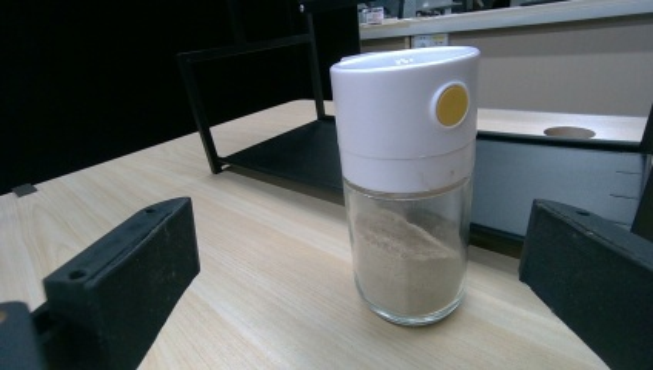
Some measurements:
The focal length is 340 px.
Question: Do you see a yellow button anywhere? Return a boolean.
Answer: True

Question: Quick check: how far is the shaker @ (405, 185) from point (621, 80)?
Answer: About 162.0 cm

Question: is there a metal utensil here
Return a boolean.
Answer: False

